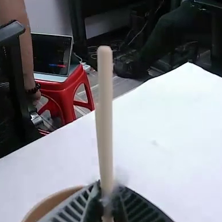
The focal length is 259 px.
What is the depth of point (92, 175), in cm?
43.2
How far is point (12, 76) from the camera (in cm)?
55.6
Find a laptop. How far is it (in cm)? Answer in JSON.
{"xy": [53, 54], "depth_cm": 126.8}
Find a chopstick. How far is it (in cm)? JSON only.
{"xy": [105, 115], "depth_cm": 12.4}
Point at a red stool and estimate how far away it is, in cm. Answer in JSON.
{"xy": [64, 95], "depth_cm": 125.2}
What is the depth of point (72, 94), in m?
1.305
